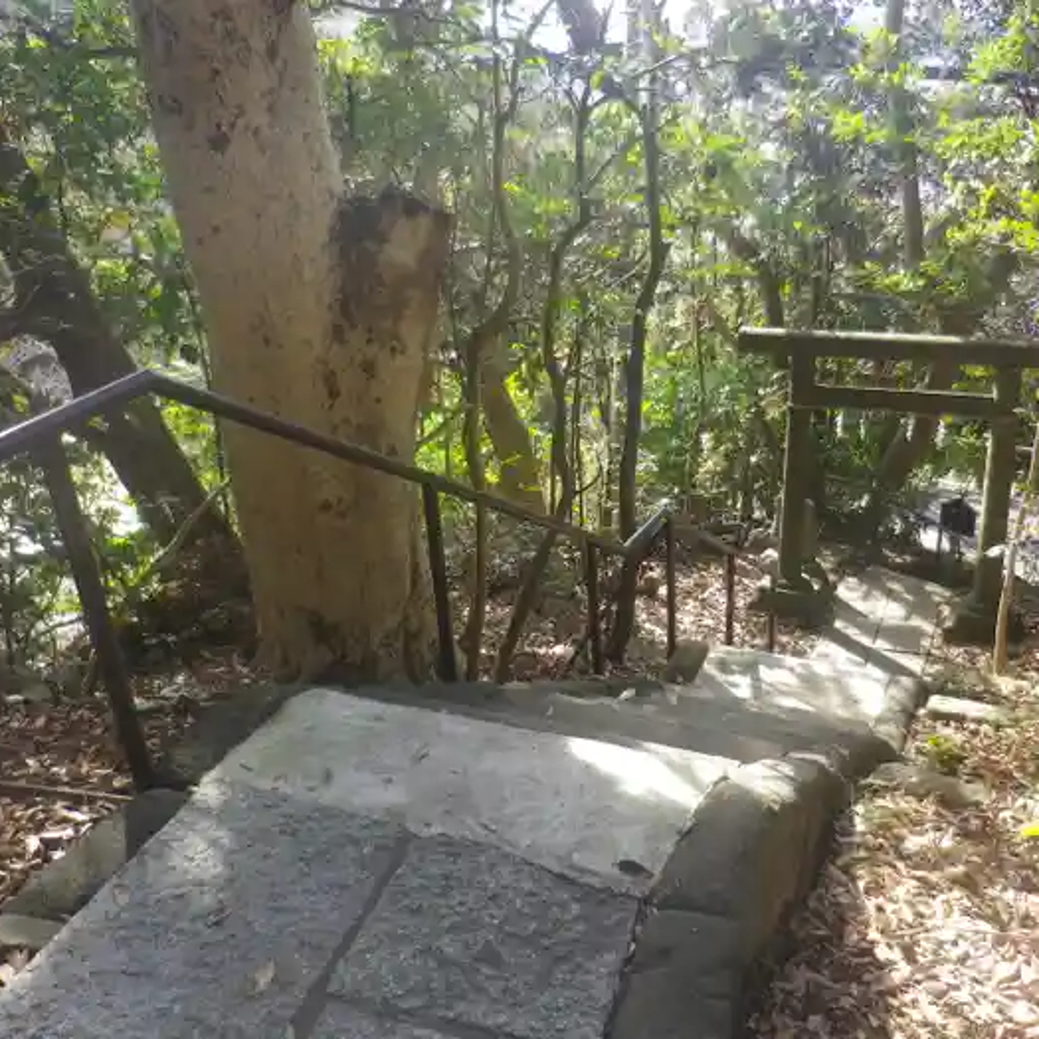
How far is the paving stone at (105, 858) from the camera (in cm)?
199.2
